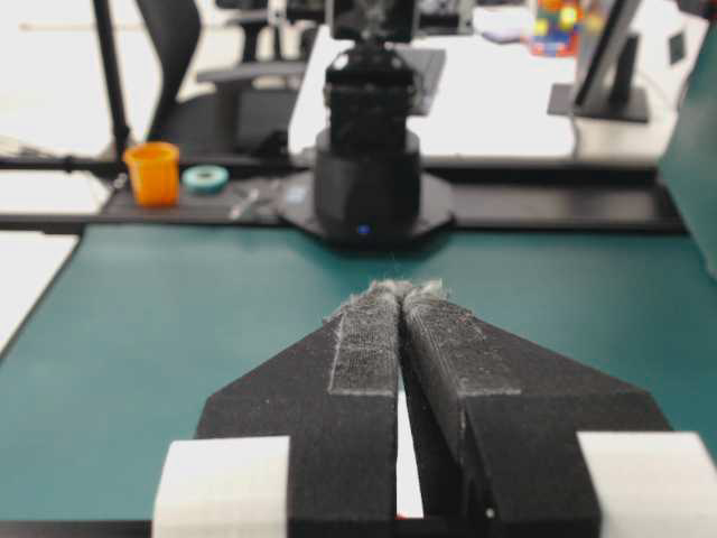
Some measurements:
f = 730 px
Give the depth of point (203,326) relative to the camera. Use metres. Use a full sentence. In camera coordinates, point (203,326) has a depth of 0.665 metres.
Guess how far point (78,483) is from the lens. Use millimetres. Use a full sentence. From the lens, point (78,483) is about 499 millimetres away.
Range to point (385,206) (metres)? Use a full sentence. In camera coordinates, point (385,206) has a depth of 0.791 metres.
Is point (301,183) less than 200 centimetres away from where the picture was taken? yep
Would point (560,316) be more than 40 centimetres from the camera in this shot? yep
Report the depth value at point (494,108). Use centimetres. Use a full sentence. The estimated depth of point (494,108) from the camera is 122.1 centimetres.
